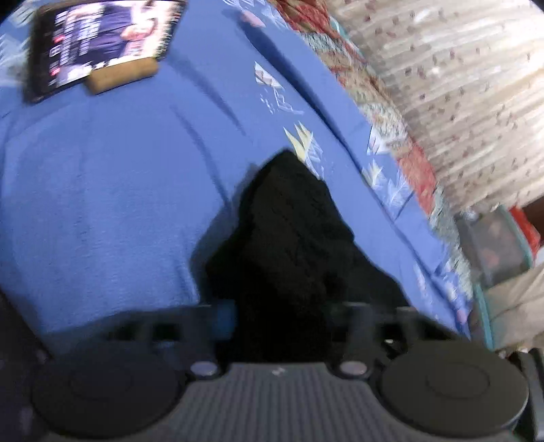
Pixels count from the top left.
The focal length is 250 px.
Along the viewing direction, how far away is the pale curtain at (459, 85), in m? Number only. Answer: 0.876
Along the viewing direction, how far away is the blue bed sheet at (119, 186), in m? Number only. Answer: 0.128
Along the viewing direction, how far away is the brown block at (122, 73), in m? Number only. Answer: 0.154
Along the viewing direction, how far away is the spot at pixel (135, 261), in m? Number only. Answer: 0.118
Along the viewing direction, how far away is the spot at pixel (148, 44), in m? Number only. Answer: 0.163
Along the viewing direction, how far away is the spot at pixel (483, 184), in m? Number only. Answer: 1.139
